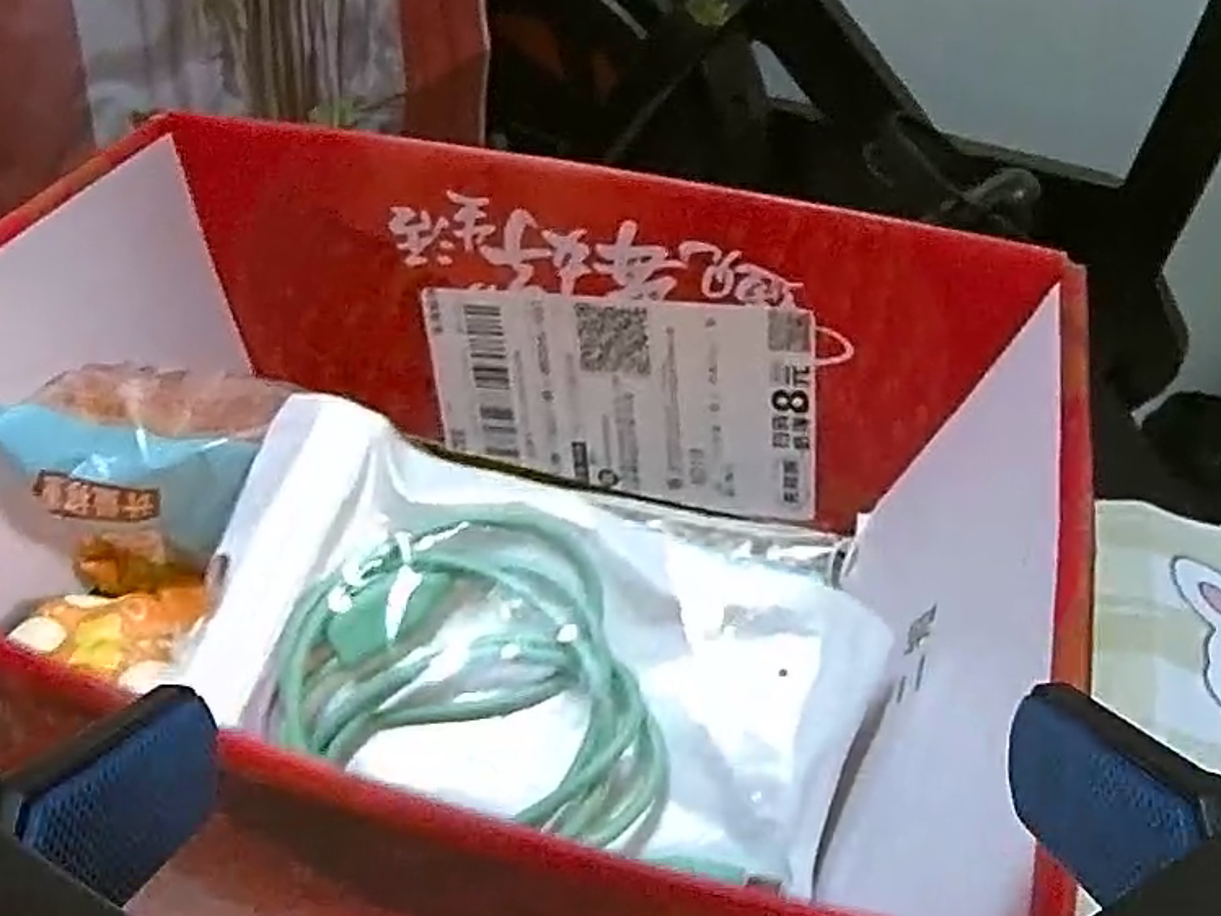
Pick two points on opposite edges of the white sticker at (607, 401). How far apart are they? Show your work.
Physical size ≈ 12.8 cm
Edges: (437, 390), (814, 416)
Size in pixels = √((814 - 437)² + (416 - 390)²) = 378 px
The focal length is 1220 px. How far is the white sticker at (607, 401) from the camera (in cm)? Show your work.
Distance = focal length · physical size / size in pixels = 1220 · 12.8 / 378 = 41.3 cm
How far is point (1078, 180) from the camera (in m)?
0.914
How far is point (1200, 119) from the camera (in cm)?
82.3
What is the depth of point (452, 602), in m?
0.262
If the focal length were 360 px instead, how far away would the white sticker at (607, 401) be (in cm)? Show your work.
Distance = focal length · physical size / size in pixels = 360 · 12.8 / 378 = 12.2 cm
